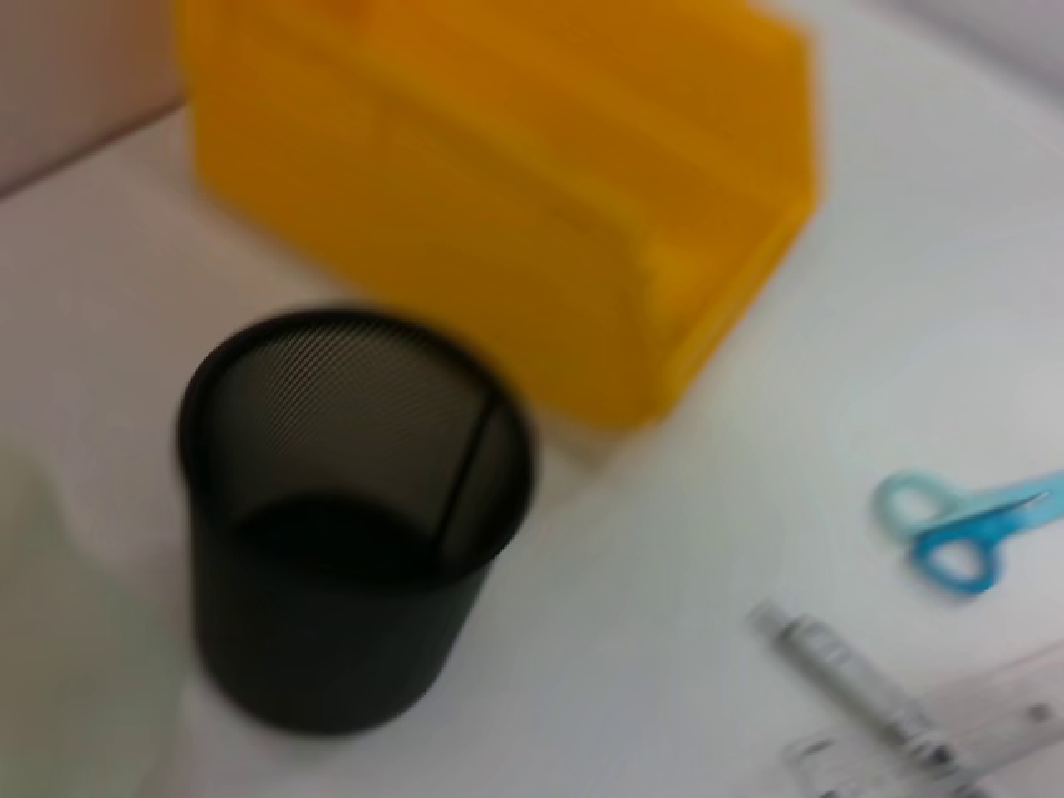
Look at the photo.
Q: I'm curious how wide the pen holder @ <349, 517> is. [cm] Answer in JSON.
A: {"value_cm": 8.0}
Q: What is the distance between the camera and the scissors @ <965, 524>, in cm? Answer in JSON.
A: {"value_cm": 39.9}
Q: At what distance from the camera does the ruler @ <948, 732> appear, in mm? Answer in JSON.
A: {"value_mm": 347}
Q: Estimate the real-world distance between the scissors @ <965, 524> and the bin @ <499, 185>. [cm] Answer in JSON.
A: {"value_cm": 23.1}
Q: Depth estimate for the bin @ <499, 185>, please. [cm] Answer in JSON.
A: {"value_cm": 31.1}
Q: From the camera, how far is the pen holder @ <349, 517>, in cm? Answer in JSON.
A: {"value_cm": 32.8}
